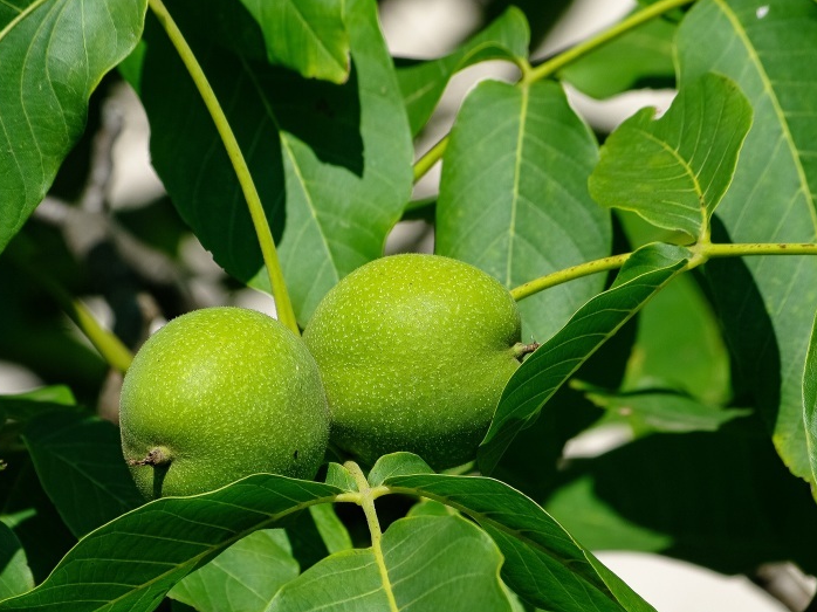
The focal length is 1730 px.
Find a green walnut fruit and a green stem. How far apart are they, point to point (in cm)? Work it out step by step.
Green walnut fruit: pixel (414, 356), depth ≈ 36.1 cm
Green stem: pixel (698, 260), depth ≈ 37.4 cm
Offset across the image ≈ 6.5 cm
Depth offset = 37.4 − 36.1 = 1.3 cm
Total distance = √(offset across the image² + depth offset²) = √(6.5² + 1.3²) = 6.6 cm
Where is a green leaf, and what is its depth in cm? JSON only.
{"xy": [591, 593], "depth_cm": 32.5}
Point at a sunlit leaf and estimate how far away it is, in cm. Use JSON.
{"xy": [138, 564], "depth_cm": 32.5}
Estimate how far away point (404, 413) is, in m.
0.363
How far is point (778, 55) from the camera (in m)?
0.421
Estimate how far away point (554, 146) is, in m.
0.426
